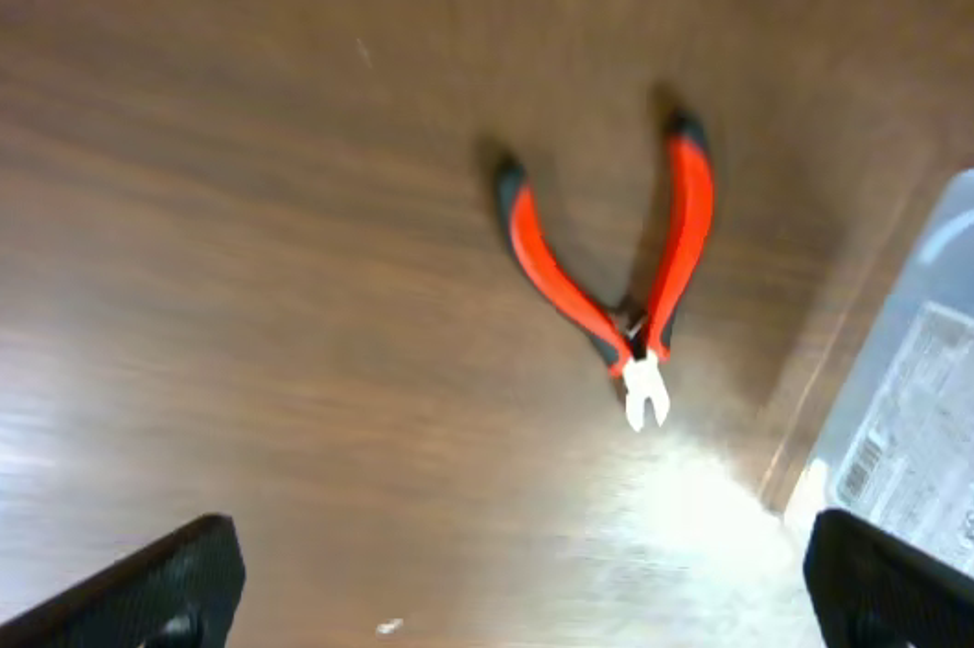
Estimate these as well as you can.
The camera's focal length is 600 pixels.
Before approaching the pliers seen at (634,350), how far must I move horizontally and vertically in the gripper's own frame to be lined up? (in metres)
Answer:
The gripper should go 0.038 metres right and 0.027 metres down.
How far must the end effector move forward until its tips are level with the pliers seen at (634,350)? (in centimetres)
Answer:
11.8 centimetres or so.
